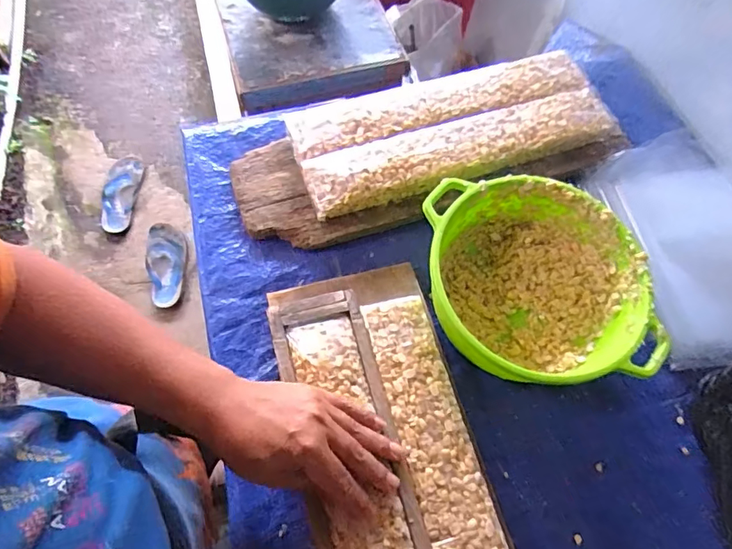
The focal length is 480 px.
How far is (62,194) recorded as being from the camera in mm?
1494

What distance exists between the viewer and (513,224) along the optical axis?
54.2 cm

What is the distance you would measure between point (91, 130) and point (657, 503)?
1.84 m

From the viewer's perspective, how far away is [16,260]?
1.105 ft

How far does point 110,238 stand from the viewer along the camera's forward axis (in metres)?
1.49

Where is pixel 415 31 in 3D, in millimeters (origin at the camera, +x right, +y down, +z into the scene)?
(125, -615, 1212)

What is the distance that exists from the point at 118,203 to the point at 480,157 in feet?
4.35

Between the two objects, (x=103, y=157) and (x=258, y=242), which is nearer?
(x=258, y=242)

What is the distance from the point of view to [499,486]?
462 millimetres

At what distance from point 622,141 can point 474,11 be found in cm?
88.3

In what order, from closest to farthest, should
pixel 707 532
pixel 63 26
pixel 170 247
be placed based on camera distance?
1. pixel 707 532
2. pixel 170 247
3. pixel 63 26

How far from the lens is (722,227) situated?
0.58 metres

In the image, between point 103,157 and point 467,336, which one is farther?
point 103,157

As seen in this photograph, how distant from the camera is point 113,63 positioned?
71.09 inches

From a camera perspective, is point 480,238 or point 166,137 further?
point 166,137

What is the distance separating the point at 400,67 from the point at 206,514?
0.75 metres

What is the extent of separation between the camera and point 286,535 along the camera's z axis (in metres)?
0.43

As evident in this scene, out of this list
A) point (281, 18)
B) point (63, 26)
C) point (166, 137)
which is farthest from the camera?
point (63, 26)

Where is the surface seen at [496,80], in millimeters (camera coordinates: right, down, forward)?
(160, -237, 586)

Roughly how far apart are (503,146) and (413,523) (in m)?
0.40

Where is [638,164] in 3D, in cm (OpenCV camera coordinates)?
(33.7, -13.6, 59.3)

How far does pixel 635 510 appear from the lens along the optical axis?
17.94 inches

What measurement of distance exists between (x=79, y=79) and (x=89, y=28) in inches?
9.42
